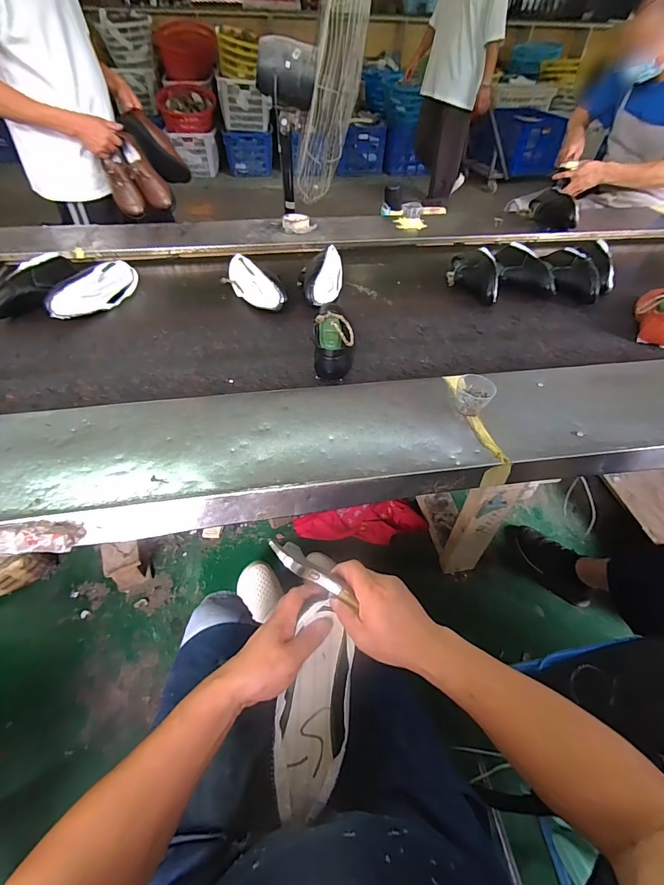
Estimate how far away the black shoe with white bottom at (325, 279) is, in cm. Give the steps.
Edges: (328, 245), (328, 304)
Physical size ≈ 14.8 cm
Size in the image = 304 − 245 = 59 px
Focal length ≈ 400 px
Distance = focal length × physical size / size in the image = 400 × 14.8 / 59 = 100.3 cm
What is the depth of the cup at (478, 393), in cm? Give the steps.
Edges: (475, 374), (475, 416)
Physical size ≈ 7.3 cm
Size in the image = 416 − 374 = 42 px
Distance = focal length × physical size / size in the image = 400 × 7.3 / 42 = 69.5 cm
